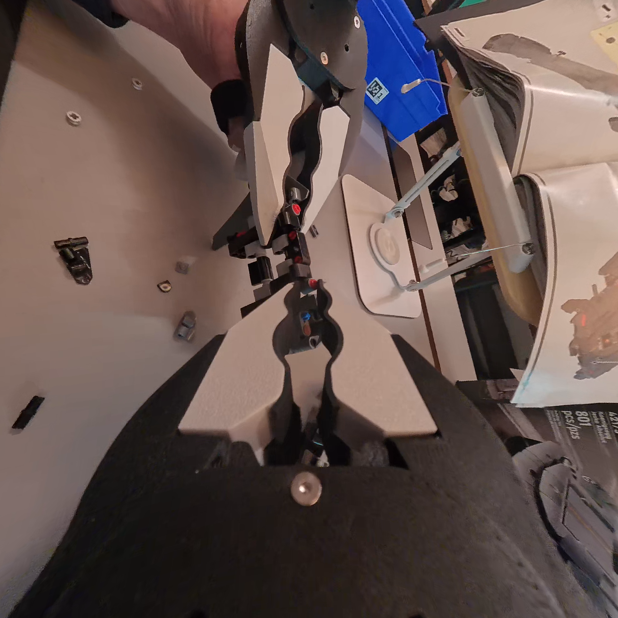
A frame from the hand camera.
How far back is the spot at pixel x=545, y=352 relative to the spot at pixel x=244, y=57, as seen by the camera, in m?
0.106

